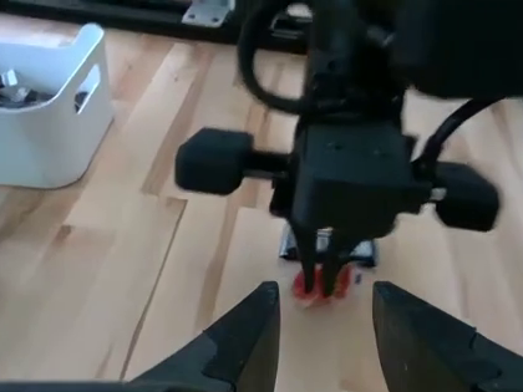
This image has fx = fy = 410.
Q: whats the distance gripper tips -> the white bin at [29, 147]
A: 0.285 metres.
